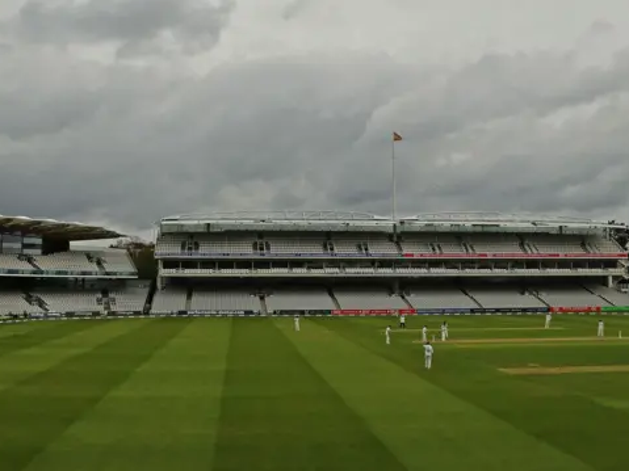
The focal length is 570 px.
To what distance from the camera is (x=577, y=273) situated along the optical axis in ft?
206

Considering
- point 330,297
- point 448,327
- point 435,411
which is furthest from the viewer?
point 330,297

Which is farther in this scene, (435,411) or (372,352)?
(372,352)

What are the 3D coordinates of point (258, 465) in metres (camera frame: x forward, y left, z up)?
(10.27, 1.01, -4.13)

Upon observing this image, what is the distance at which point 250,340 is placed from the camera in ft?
103

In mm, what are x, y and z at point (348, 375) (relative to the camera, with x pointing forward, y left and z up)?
(19484, -1171, -4803)

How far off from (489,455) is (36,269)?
2018 inches

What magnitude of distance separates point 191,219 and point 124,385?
41706mm

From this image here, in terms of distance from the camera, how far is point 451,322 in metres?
44.0

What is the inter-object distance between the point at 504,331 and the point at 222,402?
81.5 feet

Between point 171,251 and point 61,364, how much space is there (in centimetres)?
3742

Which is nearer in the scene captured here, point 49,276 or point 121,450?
point 121,450

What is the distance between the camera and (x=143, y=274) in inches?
2885

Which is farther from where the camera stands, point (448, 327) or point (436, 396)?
point (448, 327)

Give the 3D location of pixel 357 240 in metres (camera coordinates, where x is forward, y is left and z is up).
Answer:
(64.12, -4.89, -0.60)

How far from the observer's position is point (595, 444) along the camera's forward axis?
11.3 m

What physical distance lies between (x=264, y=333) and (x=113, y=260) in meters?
31.7

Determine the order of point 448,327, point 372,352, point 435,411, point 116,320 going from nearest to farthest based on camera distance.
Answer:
point 435,411 → point 372,352 → point 448,327 → point 116,320

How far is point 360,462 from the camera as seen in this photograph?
10386mm

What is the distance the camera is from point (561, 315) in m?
51.5

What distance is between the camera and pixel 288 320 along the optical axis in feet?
153

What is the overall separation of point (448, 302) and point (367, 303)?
8453 millimetres

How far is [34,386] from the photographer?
1777cm
